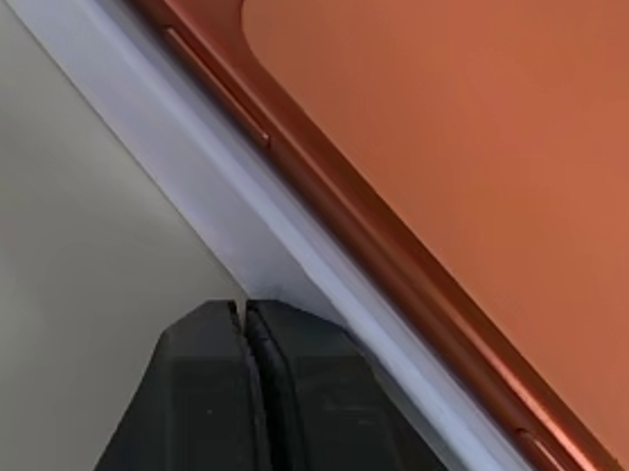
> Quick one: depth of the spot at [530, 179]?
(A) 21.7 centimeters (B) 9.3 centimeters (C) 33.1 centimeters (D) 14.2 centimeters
(B)
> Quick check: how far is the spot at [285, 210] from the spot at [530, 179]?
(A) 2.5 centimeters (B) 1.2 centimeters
(A)
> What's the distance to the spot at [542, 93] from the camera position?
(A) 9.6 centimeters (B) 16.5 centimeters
(A)
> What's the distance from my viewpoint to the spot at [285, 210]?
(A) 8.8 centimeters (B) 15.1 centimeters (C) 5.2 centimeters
(A)
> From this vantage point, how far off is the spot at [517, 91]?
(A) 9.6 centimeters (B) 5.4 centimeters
(A)
